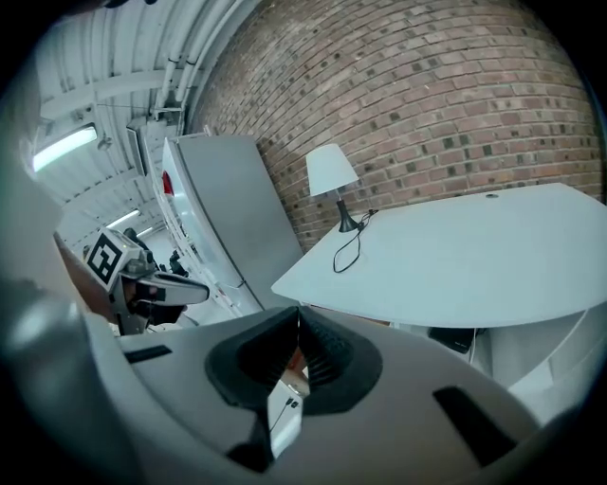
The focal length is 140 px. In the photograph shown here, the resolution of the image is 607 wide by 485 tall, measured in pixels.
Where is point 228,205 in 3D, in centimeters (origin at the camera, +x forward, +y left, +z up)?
(70.1, 39.5, 18.0)

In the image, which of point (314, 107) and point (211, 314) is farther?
point (211, 314)

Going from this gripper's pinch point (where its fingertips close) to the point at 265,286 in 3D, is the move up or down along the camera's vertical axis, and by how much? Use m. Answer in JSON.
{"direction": "down", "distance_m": 0.229}

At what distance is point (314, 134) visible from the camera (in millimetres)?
684

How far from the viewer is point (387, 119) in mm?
464

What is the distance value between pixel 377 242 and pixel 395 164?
41.7 cm

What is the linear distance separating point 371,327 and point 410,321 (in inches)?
7.34

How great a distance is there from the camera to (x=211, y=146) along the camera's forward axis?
632 millimetres

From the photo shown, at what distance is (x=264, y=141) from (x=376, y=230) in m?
0.944

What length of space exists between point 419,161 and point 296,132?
671 mm

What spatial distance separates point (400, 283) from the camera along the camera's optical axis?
0.807ft

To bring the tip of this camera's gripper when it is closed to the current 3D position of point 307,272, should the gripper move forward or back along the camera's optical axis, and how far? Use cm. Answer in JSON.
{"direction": "forward", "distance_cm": 33.9}

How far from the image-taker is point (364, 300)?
253 millimetres

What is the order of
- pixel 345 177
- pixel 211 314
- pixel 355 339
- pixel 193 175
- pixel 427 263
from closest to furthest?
pixel 355 339
pixel 427 263
pixel 345 177
pixel 193 175
pixel 211 314

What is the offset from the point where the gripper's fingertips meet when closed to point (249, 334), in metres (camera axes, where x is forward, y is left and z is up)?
(-0.049, 0.017, 0.008)

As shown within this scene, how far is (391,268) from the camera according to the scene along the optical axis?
297 millimetres

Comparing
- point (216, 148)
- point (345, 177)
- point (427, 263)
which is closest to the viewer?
point (427, 263)

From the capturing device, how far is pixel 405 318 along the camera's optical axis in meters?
0.180

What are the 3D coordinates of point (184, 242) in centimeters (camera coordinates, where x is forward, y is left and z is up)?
(92.4, 91.0, -2.3)

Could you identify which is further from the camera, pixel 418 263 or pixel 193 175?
pixel 193 175

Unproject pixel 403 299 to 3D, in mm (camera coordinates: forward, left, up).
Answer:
(211, -177, -107)

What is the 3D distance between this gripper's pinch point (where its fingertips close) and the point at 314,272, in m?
0.330

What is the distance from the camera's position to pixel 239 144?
0.771 m

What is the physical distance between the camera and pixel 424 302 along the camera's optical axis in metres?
0.184

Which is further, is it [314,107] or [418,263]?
[314,107]

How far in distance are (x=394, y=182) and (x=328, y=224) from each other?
0.465 m

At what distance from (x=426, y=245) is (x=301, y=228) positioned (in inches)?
33.89
